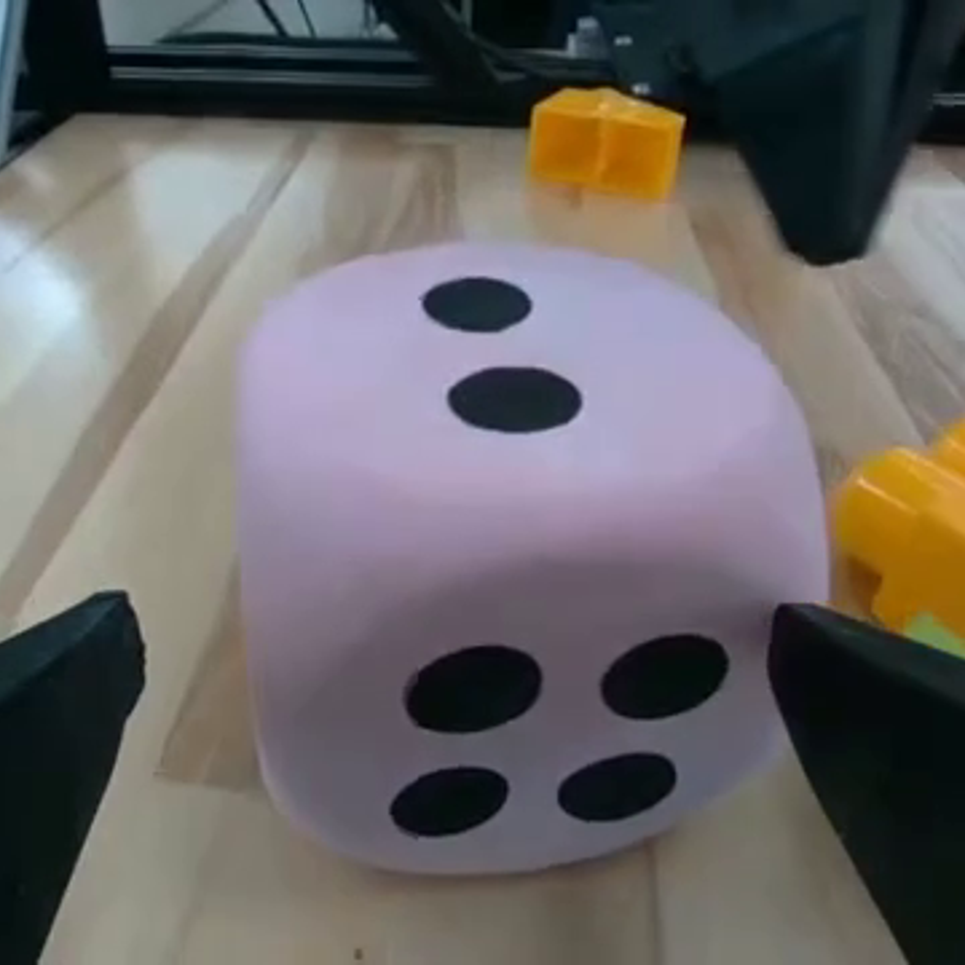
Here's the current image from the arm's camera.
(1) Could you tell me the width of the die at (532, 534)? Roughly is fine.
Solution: 7 cm
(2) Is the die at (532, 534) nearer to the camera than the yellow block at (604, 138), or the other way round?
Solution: the die
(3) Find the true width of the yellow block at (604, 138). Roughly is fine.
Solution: 4 cm
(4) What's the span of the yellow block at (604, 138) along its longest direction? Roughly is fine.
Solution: 7 cm
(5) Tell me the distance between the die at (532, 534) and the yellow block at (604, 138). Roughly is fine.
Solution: 34 cm
